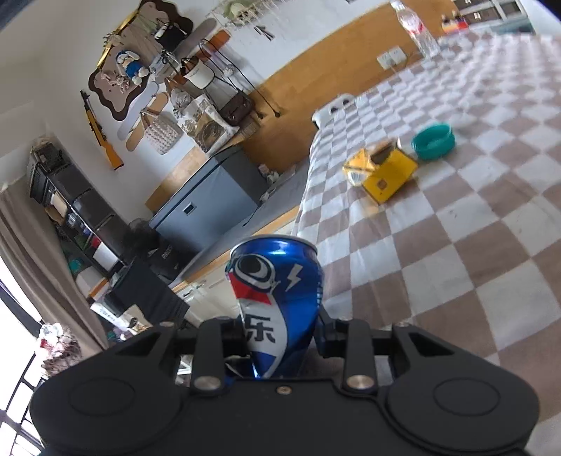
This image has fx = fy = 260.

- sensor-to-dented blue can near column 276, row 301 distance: 104 mm
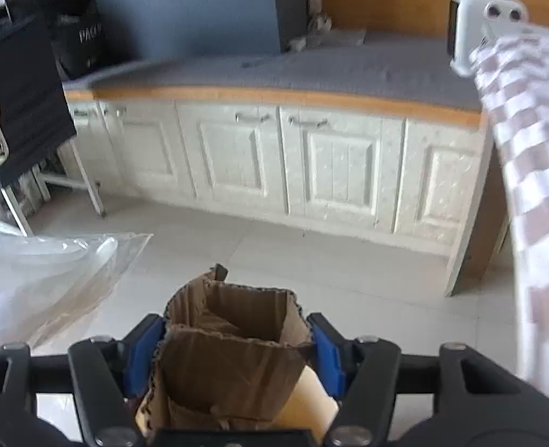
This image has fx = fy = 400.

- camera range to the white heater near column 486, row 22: 844 mm
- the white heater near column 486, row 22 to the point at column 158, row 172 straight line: 1186 mm
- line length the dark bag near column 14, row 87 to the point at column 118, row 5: 504 mm
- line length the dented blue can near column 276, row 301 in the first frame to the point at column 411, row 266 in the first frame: 96 mm
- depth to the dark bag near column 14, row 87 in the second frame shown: 963 mm
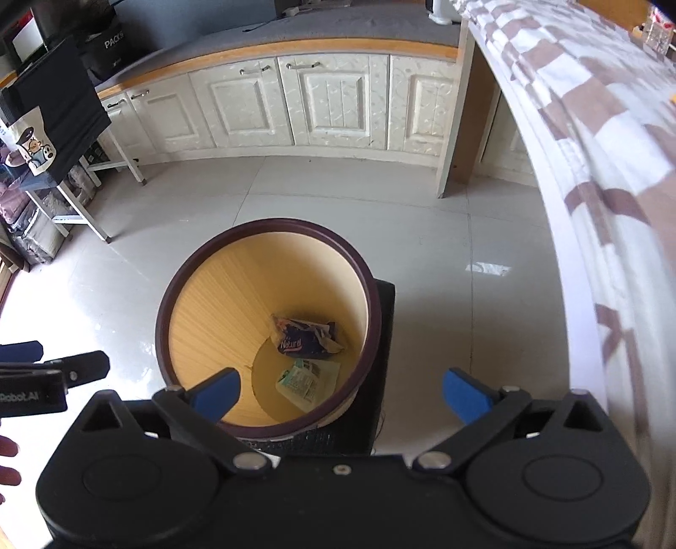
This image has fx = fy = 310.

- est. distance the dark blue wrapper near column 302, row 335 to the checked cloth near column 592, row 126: 484 mm
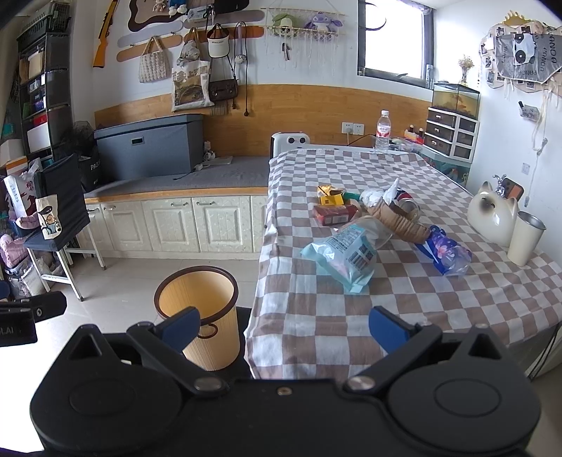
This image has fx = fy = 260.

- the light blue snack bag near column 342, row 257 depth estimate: 369 mm
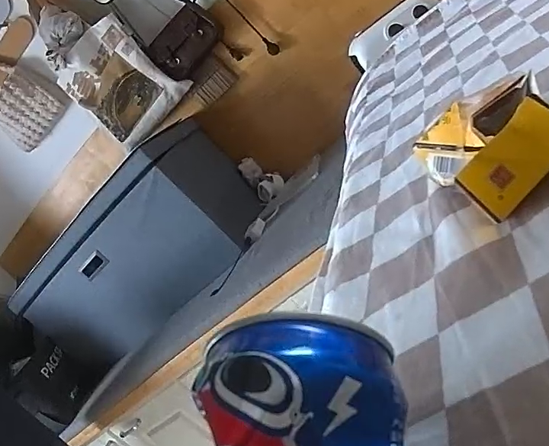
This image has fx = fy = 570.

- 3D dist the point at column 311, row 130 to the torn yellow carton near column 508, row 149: 1442 mm
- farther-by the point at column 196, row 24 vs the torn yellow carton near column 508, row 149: 1283 mm
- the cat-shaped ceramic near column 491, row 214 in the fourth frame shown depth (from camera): 478 mm
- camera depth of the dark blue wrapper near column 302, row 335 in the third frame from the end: 518 mm
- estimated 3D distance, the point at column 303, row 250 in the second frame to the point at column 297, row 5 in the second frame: 822 mm
